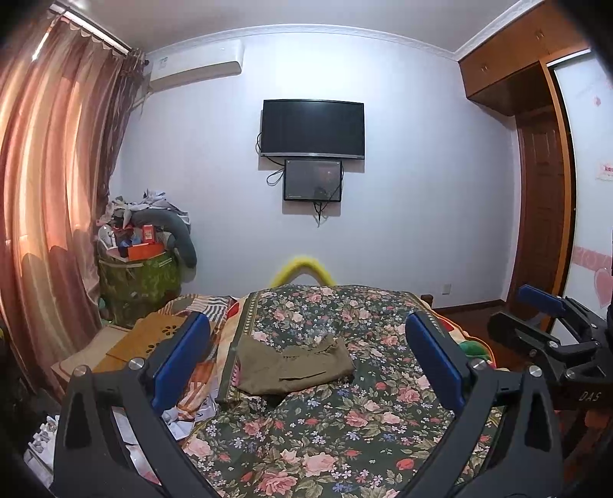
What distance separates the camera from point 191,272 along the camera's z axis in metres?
1.725

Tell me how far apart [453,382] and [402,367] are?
601 millimetres

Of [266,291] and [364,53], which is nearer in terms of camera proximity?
[266,291]

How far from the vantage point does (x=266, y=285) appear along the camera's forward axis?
176.1 cm

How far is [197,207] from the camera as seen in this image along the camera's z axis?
1637mm

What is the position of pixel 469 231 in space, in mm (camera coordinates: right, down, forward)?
(1441, -137, 1734)

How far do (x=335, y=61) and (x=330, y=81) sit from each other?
0.696 ft

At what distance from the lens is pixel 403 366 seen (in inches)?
22.38

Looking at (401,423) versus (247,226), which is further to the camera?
(247,226)

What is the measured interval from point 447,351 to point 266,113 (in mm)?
1734

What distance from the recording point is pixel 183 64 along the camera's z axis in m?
1.270

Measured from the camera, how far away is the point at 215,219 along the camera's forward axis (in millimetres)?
1659

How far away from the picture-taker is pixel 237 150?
1572 mm

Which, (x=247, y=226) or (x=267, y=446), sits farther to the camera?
(x=247, y=226)

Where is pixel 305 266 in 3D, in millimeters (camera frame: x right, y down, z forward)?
(-12, 137, 1726)

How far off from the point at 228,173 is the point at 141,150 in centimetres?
90.4

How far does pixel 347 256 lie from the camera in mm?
1736

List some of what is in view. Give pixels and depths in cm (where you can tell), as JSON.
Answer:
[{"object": "curtains", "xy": [50, 192]}, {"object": "floral bedspread", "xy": [326, 433], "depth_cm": 32.2}, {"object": "TV", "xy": [312, 128], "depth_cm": 149.1}, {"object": "wooden wardrobe", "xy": [536, 172]}]
